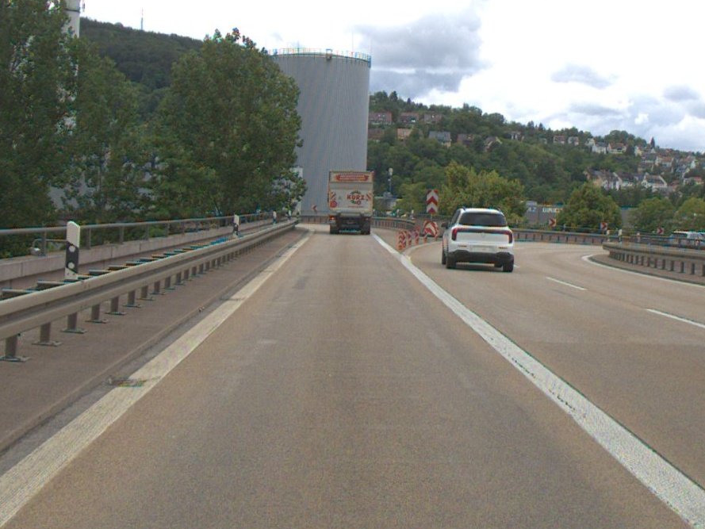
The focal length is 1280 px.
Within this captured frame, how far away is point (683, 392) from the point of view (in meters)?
11.4

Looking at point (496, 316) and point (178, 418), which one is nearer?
point (178, 418)

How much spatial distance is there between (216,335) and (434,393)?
17.6 feet

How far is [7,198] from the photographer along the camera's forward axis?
246 ft

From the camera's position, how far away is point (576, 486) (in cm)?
744

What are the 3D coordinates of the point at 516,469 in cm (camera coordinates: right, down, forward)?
(101, 120, 788)

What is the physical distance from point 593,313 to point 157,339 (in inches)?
341

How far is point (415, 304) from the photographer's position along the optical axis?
22.1 m

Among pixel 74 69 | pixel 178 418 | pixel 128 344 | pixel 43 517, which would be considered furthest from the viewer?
pixel 74 69

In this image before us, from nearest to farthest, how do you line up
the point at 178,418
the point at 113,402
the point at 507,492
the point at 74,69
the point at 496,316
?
1. the point at 507,492
2. the point at 178,418
3. the point at 113,402
4. the point at 496,316
5. the point at 74,69

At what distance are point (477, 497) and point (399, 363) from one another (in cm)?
632

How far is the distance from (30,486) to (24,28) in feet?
244

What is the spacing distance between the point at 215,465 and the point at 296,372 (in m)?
4.56

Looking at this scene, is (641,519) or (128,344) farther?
(128,344)

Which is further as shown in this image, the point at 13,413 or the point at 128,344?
the point at 128,344

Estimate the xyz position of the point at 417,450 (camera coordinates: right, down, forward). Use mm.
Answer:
(427, 1156, 8438)

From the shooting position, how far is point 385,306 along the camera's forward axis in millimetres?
21610

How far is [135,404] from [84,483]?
116 inches

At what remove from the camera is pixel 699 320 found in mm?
19840

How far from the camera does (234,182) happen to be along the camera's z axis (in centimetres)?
7911

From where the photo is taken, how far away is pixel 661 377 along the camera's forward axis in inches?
491

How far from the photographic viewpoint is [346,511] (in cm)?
677

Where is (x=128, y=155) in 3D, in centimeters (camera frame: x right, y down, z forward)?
(-1304, -601, 7445)
